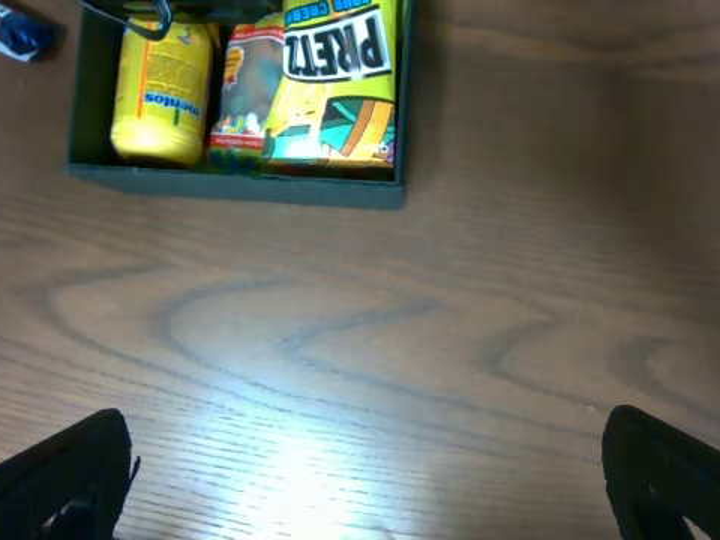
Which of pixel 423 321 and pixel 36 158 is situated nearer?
pixel 423 321

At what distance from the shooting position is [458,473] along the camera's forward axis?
0.33 metres

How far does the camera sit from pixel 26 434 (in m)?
0.35

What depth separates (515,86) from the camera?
0.34 metres

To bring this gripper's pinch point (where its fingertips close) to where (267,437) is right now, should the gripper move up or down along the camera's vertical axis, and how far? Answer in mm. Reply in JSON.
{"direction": "down", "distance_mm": 84}

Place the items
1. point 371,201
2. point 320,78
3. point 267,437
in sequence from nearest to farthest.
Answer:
1. point 320,78
2. point 371,201
3. point 267,437

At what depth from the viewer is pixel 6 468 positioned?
7.2cm

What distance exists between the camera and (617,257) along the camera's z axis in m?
0.33

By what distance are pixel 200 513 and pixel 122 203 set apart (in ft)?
0.76

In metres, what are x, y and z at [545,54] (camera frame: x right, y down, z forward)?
(0.131, -0.153, 0.343)

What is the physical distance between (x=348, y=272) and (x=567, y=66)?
0.21 m

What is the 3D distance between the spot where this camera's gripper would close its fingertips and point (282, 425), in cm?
26.5

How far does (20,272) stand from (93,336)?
2.99 inches

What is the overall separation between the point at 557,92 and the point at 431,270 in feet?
0.51

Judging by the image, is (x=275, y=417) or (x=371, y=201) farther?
(x=275, y=417)

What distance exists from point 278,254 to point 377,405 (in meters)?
0.13

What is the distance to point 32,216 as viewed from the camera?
0.36m

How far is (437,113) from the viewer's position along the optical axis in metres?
0.35

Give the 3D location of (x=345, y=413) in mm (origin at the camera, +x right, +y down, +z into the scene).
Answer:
(-10, 100, 341)

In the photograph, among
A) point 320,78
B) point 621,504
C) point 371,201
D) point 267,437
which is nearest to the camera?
point 621,504

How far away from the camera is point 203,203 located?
1.161 ft

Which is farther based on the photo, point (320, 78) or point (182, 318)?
point (182, 318)

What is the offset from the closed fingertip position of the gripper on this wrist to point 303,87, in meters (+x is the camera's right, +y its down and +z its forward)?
(-0.032, -0.139, 0.182)

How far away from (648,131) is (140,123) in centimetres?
33.8

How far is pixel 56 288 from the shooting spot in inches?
14.10

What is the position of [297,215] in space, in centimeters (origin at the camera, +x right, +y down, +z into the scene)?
(-4.5, -3.9, 34.9)

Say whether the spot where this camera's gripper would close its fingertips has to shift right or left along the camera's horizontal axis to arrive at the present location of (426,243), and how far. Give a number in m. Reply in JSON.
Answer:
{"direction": "right", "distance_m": 0.047}
